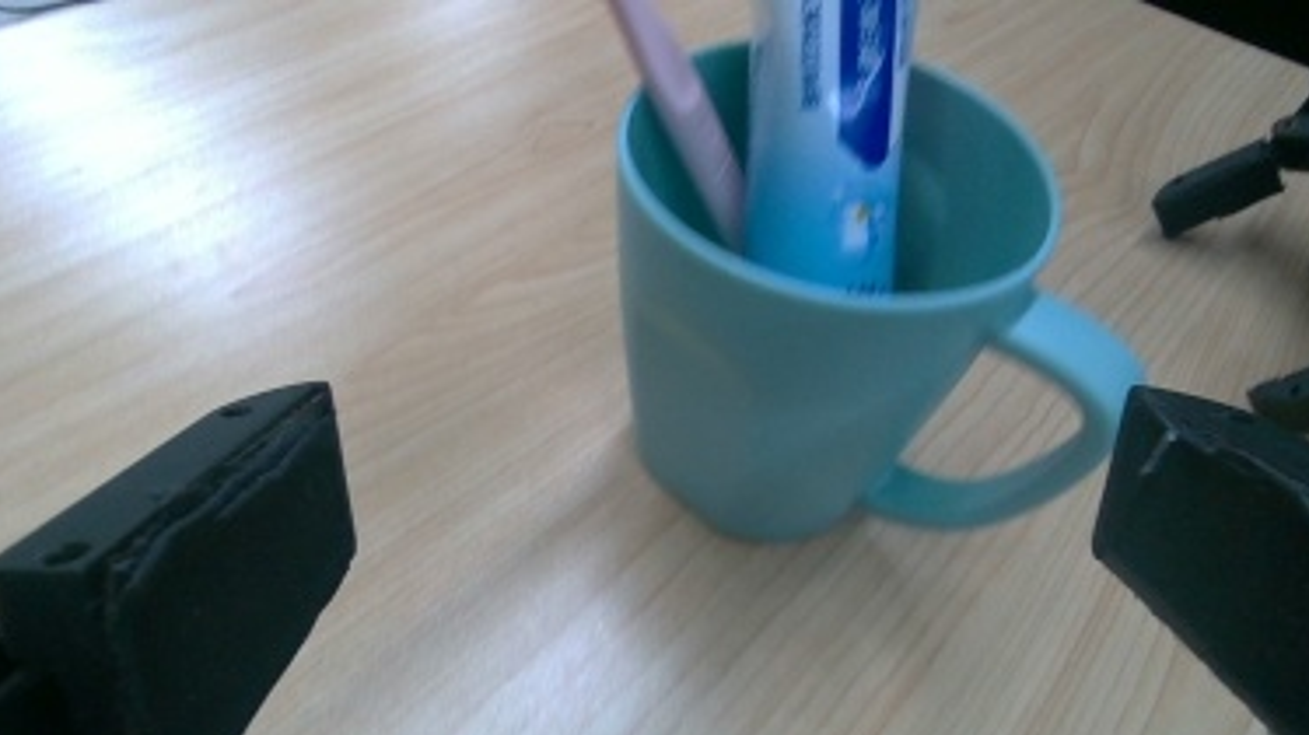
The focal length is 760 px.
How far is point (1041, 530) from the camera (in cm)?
22.0
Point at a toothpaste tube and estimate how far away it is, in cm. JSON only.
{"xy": [831, 43], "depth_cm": 13.7}
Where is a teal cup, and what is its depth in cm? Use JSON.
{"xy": [796, 376], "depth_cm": 14.2}
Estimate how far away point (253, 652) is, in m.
0.073
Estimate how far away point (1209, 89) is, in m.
0.381
